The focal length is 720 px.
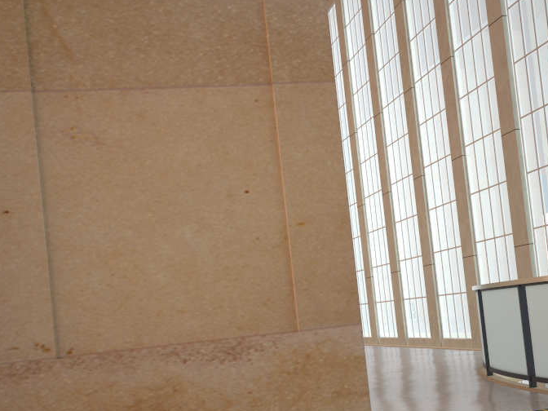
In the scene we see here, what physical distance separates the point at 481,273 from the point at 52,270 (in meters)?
21.3

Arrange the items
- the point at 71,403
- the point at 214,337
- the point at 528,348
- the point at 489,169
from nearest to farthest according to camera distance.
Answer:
the point at 71,403 < the point at 214,337 < the point at 528,348 < the point at 489,169

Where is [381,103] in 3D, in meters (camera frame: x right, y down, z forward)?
(4.69, -4.43, 32.43)

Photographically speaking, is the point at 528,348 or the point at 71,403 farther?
the point at 528,348

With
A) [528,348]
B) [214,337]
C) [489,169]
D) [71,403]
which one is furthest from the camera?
[489,169]

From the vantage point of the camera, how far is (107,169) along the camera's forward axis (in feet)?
18.9

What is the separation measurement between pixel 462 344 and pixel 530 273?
5.32 meters

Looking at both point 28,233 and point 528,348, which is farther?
point 528,348

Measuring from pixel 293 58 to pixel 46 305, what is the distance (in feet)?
9.36

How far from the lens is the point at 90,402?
5375 millimetres

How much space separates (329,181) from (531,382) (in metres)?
7.03

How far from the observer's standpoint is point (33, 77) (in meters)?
5.74

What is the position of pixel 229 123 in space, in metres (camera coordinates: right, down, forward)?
(-0.37, -0.67, 6.05)

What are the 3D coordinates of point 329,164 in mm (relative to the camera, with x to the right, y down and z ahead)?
(469, -340, 6157)

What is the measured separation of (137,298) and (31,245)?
89 cm

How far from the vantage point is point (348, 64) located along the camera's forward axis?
35974 millimetres

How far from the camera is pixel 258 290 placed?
5.86m

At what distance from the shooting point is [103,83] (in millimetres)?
5861

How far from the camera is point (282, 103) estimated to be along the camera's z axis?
20.2ft

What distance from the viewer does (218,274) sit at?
5.80 metres

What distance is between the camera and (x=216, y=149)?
5.98 m

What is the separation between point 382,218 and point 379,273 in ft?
8.71
